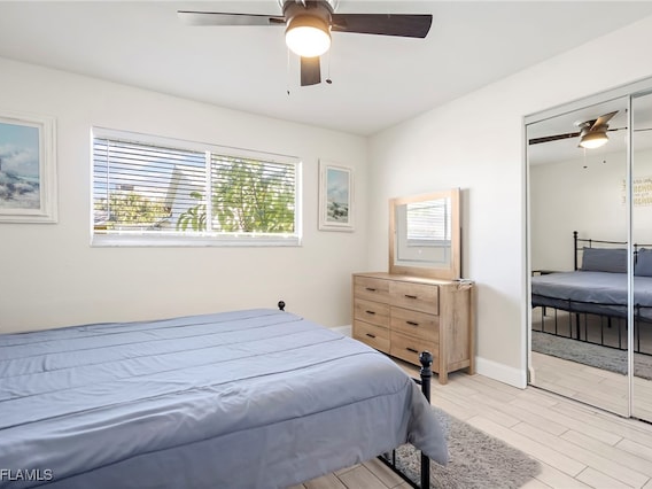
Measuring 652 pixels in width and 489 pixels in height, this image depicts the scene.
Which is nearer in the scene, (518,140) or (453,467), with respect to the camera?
(453,467)

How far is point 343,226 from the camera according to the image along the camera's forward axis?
165 inches

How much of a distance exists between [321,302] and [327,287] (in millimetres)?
189

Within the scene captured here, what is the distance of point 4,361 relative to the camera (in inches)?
68.2

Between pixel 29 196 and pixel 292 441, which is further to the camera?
pixel 29 196

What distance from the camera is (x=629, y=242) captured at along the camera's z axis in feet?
7.25

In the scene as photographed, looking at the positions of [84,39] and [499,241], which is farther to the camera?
[499,241]

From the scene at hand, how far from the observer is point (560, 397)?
2.50m

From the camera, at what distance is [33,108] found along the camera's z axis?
2697 millimetres

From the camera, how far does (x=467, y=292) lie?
119 inches

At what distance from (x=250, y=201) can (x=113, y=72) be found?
5.14 ft

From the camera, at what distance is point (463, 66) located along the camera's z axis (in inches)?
103

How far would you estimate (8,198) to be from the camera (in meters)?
2.61

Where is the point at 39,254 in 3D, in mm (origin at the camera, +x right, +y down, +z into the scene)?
(-2184, 75, 2706)

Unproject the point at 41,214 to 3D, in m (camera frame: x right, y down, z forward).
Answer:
(-2.16, -0.23, 2.70)

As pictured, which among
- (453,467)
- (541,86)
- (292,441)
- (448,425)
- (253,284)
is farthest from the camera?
(253,284)

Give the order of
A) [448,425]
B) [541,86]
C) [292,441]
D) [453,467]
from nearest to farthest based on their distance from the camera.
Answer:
1. [292,441]
2. [453,467]
3. [448,425]
4. [541,86]

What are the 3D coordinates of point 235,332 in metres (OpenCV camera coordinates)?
(-0.57, 0.56, 2.21)

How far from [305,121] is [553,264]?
2.82 meters

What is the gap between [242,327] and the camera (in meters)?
2.33

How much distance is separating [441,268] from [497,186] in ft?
3.04

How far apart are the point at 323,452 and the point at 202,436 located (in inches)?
18.9

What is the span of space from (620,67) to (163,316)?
13.1ft
